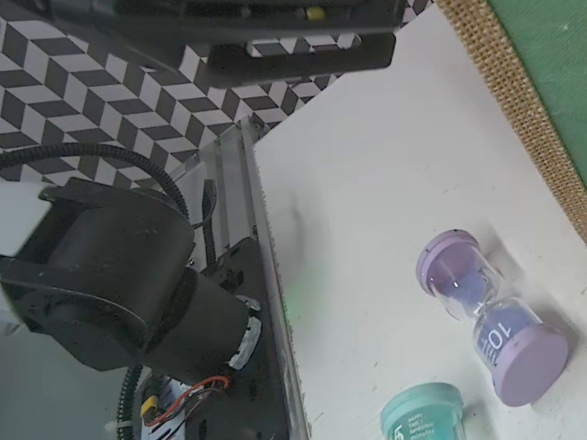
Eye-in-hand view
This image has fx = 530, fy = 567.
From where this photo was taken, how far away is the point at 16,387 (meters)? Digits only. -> 0.602
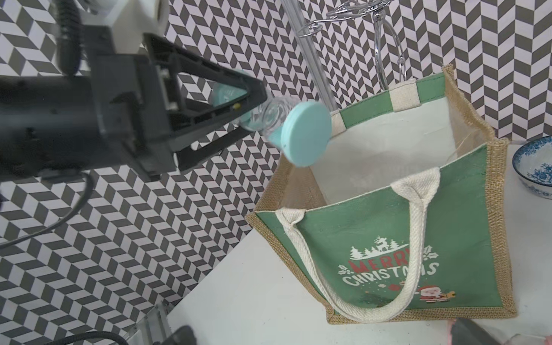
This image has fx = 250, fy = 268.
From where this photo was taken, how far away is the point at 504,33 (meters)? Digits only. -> 0.410
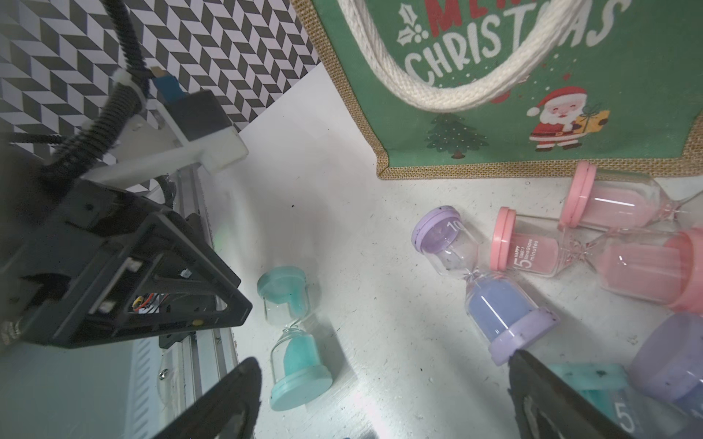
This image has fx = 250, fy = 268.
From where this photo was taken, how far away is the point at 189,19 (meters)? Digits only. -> 0.429
